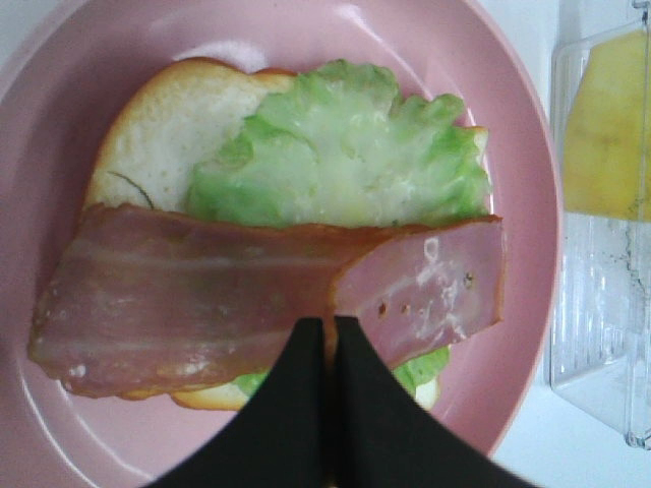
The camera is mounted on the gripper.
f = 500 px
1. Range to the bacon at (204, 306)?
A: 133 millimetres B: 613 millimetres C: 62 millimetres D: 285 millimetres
A
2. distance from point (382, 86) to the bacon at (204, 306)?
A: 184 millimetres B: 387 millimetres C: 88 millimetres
C
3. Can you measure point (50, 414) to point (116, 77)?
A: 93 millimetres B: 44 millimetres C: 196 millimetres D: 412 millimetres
A
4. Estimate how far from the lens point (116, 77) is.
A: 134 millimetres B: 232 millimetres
A
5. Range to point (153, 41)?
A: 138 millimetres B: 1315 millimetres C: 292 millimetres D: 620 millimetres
A
